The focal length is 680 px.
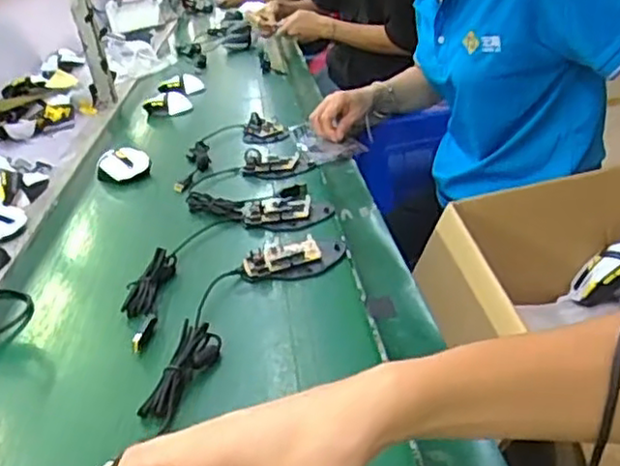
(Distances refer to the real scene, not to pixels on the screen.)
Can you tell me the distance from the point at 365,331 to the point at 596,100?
19.49 inches

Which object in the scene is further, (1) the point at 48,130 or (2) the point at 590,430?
(1) the point at 48,130

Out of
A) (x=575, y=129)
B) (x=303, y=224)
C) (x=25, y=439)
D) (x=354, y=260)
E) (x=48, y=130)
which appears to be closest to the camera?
(x=25, y=439)

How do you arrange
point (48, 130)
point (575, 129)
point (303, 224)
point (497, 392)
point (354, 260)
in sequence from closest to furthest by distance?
point (497, 392), point (354, 260), point (303, 224), point (575, 129), point (48, 130)

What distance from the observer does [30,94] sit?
1.520m

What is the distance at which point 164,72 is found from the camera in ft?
5.974

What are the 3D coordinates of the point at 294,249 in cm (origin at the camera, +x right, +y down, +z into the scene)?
(-1.6, 1.6, 71.7)

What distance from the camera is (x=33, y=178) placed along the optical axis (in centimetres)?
107.3

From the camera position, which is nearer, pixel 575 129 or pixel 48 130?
pixel 575 129

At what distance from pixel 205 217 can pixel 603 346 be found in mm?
575

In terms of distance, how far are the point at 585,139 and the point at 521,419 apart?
2.133ft

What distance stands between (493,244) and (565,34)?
0.280m

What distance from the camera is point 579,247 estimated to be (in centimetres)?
87.7

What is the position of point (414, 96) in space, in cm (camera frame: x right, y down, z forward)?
(17.8, -23.3, 112.5)

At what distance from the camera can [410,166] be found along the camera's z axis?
1.927 meters

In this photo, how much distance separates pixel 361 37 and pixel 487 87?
78.3 centimetres

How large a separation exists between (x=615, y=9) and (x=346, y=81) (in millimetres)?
969

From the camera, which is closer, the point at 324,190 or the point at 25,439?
the point at 25,439

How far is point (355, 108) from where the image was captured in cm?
102.1

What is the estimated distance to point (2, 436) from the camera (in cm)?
55.3

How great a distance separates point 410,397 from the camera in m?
0.349

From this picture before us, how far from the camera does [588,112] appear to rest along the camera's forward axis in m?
0.883

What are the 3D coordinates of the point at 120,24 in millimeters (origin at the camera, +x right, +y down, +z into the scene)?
(-762, -841, 2674)
